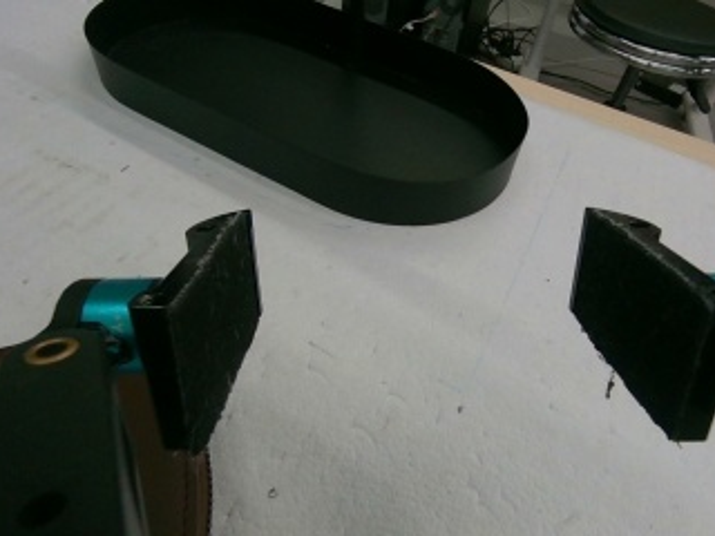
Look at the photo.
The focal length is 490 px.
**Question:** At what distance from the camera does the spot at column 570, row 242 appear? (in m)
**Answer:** 0.257 m

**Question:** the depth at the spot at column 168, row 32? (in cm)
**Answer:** 37.1 cm

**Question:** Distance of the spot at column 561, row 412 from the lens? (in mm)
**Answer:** 190 mm

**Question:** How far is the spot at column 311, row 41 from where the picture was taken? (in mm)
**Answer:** 373 mm

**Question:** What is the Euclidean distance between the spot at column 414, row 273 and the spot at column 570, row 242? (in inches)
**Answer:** 3.6 in

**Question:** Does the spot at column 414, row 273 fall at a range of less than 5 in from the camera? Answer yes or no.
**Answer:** No

